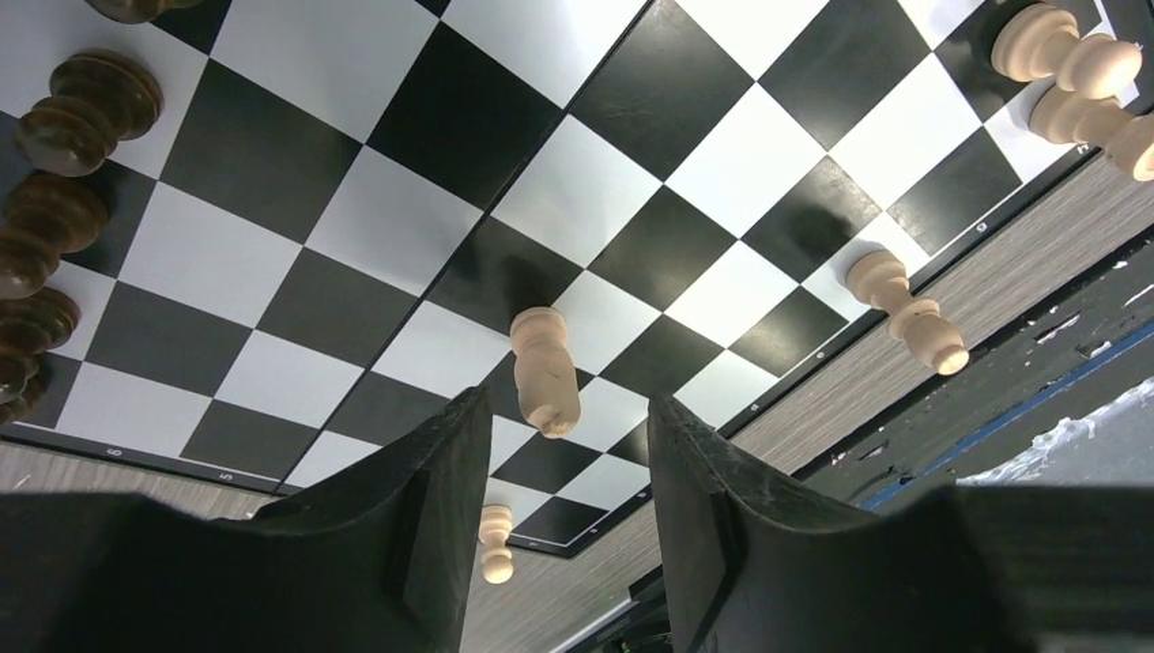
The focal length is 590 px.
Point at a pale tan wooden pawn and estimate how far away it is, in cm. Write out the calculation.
Location: (875, 279)
Edge pixels: (859, 260), (960, 368)
Size in the image = √((960 − 859)² + (368 − 260)²) = 148 px
Real size ≈ 4.3 cm
Distance = focal length × real size ÷ size in the image = 590 × 4.3 ÷ 148 = 17.1 cm
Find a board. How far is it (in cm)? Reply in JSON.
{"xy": [422, 166], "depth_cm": 13.6}
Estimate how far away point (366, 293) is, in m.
0.156
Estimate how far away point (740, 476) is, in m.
0.088
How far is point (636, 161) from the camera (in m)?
0.145
